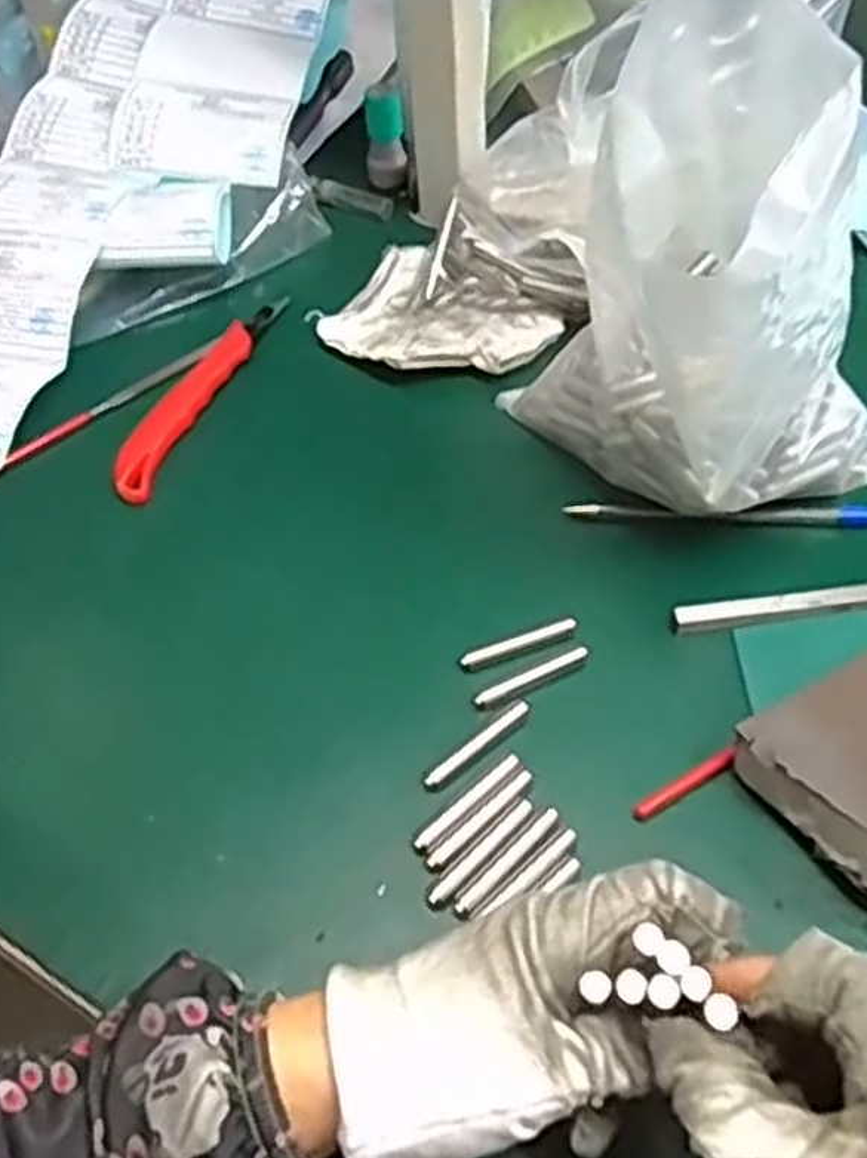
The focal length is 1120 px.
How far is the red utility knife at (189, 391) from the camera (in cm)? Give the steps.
Edges: (266, 304), (124, 503)
True size across the view ≈ 12.3 cm
Size in the image = sqrt((266 - 124)^2 + (503 - 304)^2) = 244 px
Depth = focal length * true size / size in the image = 1120 * 12.3 / 244 = 56.5 cm
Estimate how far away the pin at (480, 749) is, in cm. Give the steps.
Edges: (424, 789), (528, 704)
True size across the view ≈ 4.9 cm
Size in the image = sqrt((528 - 424)^2 + (789 - 704)^2) = 134 px
Depth = focal length * true size / size in the image = 1120 * 4.9 / 134 = 41.0 cm
